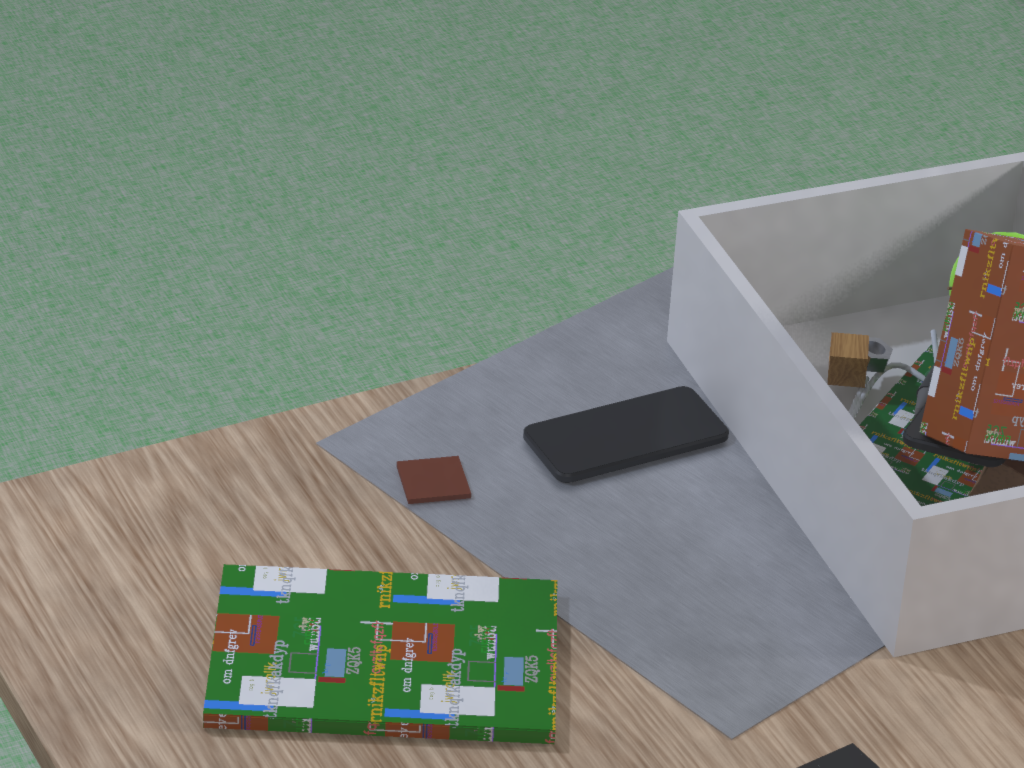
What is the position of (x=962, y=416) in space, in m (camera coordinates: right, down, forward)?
(0.311, 0.022, 2.390)

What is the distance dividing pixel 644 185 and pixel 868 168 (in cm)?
30.2

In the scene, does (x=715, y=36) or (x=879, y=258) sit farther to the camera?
(x=715, y=36)

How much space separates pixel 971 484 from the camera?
2536 mm

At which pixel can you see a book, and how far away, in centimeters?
(384, 654), 234.9 centimeters

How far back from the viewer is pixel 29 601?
2.399 meters

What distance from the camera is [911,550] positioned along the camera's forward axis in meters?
2.337

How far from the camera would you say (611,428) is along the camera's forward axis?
257.9 centimetres

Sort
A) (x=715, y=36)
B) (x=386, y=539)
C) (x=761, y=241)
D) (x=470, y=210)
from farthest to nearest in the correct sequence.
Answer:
(x=715, y=36) > (x=470, y=210) > (x=761, y=241) > (x=386, y=539)

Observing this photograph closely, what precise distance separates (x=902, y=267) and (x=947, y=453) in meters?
0.327

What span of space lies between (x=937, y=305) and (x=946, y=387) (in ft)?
1.114

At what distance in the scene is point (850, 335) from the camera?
2.616 metres

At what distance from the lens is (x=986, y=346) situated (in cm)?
237.4

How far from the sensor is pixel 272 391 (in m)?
4.055

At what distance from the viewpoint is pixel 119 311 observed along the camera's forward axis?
417.4 cm

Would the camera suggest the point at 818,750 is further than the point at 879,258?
No

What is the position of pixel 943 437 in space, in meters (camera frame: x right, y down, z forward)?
(0.300, 0.037, 2.408)

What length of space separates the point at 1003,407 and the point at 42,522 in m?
0.684
